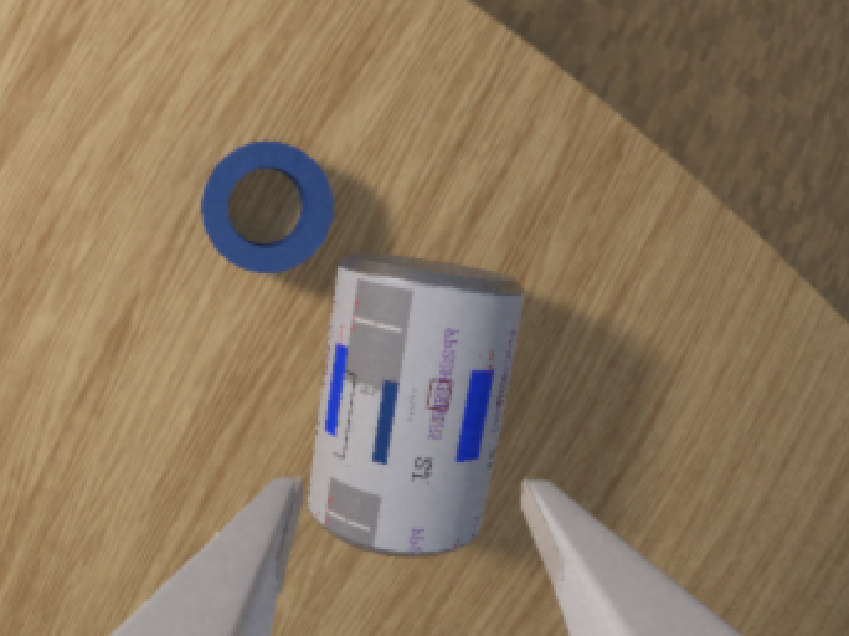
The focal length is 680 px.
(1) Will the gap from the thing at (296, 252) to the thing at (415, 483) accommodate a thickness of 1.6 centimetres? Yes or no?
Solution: no
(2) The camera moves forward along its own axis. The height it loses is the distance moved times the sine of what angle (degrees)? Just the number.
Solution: 69
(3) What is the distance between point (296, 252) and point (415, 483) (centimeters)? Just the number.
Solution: 10.2
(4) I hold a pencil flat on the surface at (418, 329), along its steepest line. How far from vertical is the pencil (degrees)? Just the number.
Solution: 68
